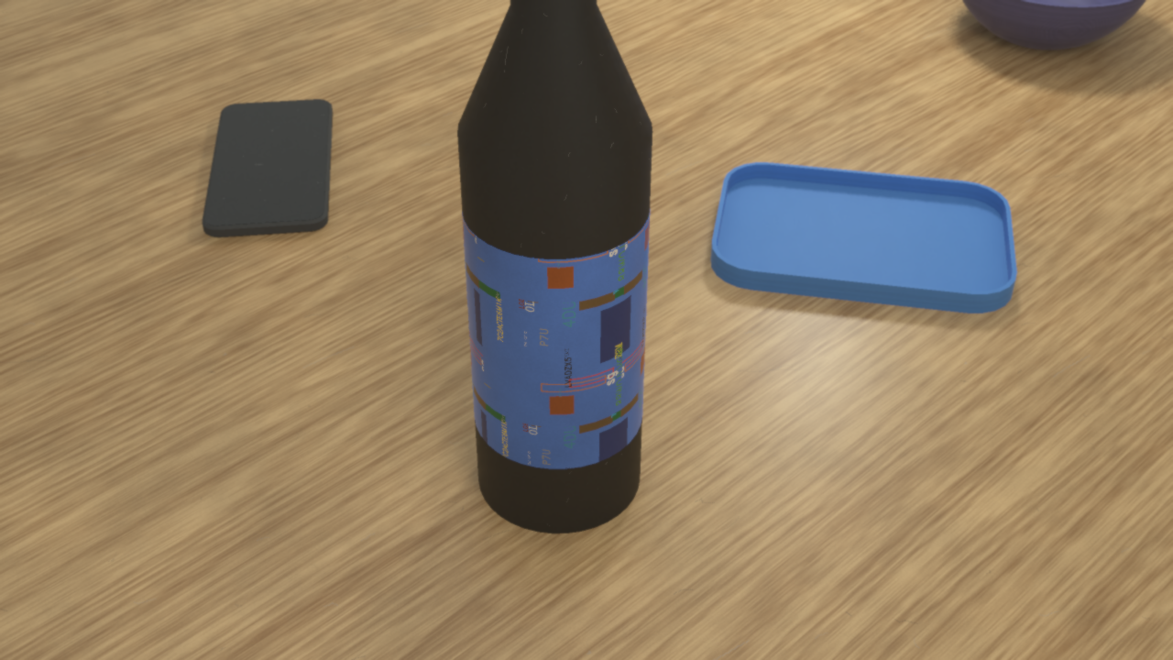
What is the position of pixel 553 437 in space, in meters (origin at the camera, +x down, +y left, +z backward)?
(0.046, 0.014, -0.597)

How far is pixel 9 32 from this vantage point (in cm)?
102.8

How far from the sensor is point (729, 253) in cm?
80.2

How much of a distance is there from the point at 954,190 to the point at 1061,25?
19.7 centimetres

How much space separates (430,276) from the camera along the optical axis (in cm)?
78.9

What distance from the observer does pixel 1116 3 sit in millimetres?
952

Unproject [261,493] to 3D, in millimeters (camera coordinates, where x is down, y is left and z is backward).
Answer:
(76, 150, -652)

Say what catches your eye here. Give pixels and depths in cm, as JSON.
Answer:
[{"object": "tray", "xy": [865, 237], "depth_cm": 81.5}]

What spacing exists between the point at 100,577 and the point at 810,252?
0.417 m

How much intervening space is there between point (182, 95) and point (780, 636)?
1.916 feet

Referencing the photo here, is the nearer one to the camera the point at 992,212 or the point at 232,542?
the point at 232,542

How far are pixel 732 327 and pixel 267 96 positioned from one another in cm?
38.8

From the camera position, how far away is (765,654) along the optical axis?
1.899ft

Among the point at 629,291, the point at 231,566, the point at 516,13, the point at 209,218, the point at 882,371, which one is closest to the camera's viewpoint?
the point at 516,13

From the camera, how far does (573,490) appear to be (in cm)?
61.7

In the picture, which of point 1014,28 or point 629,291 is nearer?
point 629,291

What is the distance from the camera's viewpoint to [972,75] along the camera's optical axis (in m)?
0.979

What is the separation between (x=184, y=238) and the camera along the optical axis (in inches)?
32.18
